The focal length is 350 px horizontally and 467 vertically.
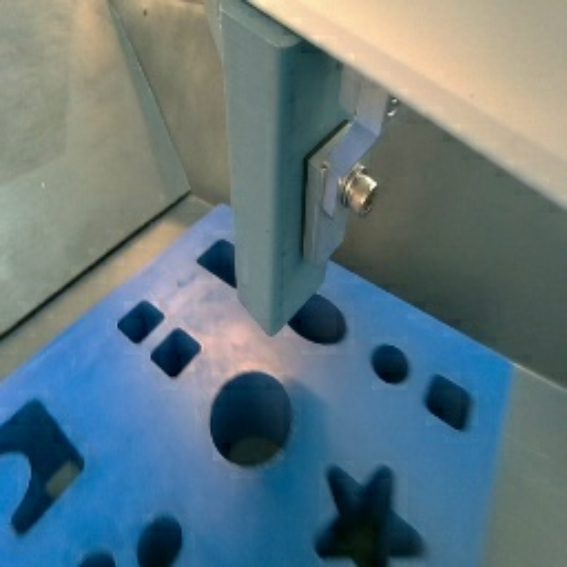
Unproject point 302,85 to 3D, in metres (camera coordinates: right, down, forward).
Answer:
(0.007, -0.043, 0.098)

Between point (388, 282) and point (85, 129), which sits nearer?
point (388, 282)

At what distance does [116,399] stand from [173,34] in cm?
30.0

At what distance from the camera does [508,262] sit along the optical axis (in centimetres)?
24.7

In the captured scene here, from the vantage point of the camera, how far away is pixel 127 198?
351 millimetres

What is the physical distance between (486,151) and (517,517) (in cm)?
20.5

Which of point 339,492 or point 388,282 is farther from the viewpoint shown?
point 388,282

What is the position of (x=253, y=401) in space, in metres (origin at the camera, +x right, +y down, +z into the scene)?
(-0.014, 0.052, 0.203)

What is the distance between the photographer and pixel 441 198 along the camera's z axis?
0.262 m

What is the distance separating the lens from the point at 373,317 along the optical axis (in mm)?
218

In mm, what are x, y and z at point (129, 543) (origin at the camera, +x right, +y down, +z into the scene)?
(-61, 81, 141)

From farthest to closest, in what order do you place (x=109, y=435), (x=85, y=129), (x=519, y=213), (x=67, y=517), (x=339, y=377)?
(x=85, y=129), (x=519, y=213), (x=339, y=377), (x=109, y=435), (x=67, y=517)

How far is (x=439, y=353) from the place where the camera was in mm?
202

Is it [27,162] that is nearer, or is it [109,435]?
[109,435]

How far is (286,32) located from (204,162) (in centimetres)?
30.3

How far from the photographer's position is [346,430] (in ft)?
0.566

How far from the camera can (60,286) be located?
30.0 centimetres

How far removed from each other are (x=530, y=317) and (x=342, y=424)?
0.172 metres

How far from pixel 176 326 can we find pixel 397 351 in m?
0.134

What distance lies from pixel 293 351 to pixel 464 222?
0.155m

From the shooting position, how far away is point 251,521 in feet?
0.483

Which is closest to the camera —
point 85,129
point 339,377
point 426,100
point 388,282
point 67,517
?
point 426,100

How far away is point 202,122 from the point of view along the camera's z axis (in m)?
0.367
